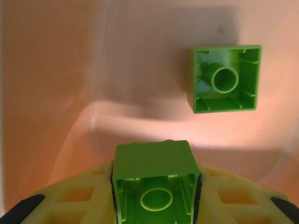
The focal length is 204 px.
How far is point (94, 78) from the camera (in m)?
0.116
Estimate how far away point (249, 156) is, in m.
0.134
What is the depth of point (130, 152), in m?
0.085
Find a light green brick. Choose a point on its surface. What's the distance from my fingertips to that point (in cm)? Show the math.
Where the fingertips would meet: pixel (156, 174), depth ≈ 9.3 cm
Light green brick: pixel (155, 180), depth ≈ 8.1 cm
Forward = object depth - fingertip depth = 8.1 - 9.3 = -1.2 cm
Right of the fingertips ≈ -0.1 cm
Down from the fingertips ≈ -0.2 cm
Distance = √(forward² + right² + down²) = √((-1.2)² + (-0.1)² + (-0.2)²) = 1.2 cm
